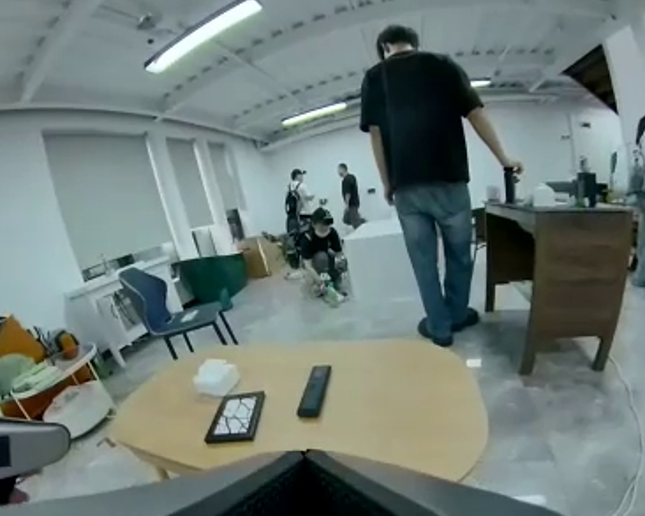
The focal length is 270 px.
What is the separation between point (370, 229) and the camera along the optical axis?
2.641 m

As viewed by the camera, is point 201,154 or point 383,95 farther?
point 201,154

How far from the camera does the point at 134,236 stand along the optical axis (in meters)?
2.957

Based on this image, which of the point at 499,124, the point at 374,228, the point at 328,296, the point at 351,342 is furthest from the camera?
the point at 499,124

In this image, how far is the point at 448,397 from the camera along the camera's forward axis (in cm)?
47.0

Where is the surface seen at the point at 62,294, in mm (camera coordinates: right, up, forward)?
(-2477, -212, 1885)

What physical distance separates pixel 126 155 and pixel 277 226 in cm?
356.5

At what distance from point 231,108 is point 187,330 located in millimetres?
4281

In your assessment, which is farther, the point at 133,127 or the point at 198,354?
the point at 133,127

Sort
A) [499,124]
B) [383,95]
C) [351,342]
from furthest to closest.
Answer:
[499,124] → [383,95] → [351,342]

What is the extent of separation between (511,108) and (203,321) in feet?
18.777

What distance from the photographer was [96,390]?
120.2 cm

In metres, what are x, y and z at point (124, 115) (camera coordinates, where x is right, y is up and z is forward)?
(-2.490, 2.004, 2.887)

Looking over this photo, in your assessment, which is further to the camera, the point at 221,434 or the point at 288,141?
the point at 288,141

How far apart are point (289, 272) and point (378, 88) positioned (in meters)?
3.277

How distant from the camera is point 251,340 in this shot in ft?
6.553

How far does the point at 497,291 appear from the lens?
200.6cm

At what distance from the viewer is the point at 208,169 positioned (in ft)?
14.629

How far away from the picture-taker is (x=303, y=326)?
208.2 cm

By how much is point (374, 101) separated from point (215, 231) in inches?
153.54

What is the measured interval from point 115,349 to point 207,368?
1.971m

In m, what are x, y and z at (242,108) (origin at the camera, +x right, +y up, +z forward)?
(-1.339, 2.671, 4.437)

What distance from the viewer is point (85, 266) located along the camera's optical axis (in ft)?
7.347
